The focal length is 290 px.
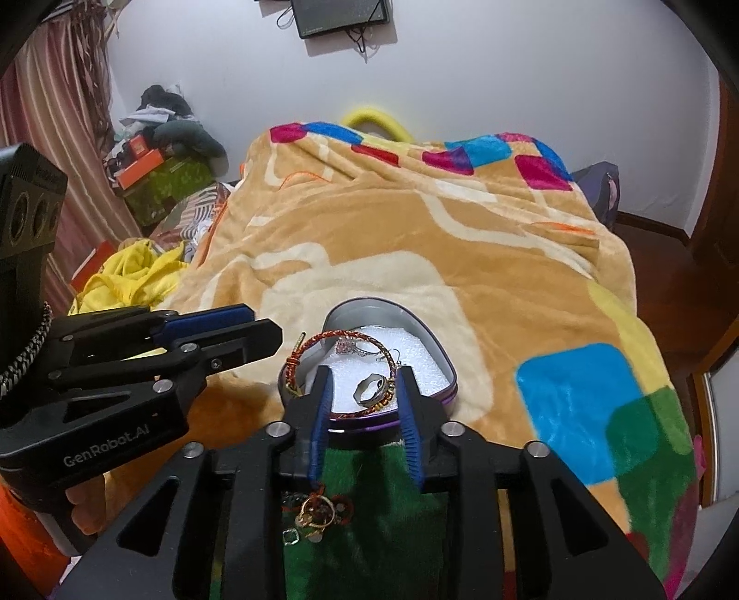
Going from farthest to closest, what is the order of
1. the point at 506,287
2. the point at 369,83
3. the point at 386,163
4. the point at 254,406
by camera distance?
the point at 369,83 > the point at 386,163 > the point at 506,287 > the point at 254,406

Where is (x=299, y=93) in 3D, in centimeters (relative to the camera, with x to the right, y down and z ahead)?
(-29.7, -104.4, 110.0)

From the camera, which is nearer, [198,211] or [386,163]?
[386,163]

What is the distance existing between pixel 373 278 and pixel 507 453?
0.658 feet

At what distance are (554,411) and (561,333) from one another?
6.4 cm

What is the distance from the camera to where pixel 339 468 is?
0.146m

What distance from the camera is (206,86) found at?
3.541 feet

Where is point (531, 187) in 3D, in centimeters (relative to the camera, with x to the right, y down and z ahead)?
(33.9, -23.4, 45.5)

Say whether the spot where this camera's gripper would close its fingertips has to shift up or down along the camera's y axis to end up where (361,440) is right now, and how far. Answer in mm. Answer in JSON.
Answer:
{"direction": "down", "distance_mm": 38}

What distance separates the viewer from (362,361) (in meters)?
0.179

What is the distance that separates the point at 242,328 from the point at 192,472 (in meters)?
0.073

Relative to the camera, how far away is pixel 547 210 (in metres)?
0.402

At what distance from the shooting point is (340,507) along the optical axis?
0.417 feet

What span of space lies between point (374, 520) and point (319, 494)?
0.113 feet

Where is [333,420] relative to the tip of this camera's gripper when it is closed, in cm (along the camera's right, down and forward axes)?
(-1.4, 2.2, 0.8)

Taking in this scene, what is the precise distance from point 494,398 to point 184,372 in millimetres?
169

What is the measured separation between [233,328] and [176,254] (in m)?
0.611

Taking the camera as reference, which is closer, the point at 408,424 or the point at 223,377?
the point at 408,424

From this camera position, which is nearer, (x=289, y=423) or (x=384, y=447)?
(x=289, y=423)

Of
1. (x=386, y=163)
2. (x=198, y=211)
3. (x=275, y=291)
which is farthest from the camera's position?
(x=198, y=211)

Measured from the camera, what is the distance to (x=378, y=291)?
246 millimetres

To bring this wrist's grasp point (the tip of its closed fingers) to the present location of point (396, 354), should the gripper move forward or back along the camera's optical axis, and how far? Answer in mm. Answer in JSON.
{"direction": "forward", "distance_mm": 50}

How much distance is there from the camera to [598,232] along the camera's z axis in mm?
321

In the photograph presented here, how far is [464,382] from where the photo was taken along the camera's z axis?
173 mm

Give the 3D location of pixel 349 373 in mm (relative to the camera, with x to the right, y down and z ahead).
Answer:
(-7, 42, 174)

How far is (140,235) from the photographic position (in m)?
1.420

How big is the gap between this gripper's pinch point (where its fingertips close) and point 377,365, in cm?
4.6
